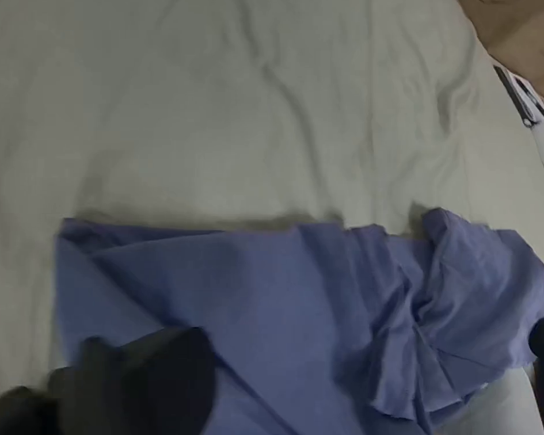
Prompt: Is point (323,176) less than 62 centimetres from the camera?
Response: yes

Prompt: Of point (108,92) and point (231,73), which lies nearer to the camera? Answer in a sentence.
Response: The nearer one is point (108,92).

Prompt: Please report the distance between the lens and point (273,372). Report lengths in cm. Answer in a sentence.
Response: It's 18.4 centimetres away.

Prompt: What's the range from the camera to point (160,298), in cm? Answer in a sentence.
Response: I'd estimate 17.4 centimetres.

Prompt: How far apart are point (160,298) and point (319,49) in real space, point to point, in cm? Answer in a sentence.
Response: I get 28.0 centimetres.

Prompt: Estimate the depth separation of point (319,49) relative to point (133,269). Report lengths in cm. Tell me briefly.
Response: Roughly 13.9 centimetres.

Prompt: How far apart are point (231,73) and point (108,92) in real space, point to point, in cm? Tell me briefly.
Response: approx 10.3 centimetres

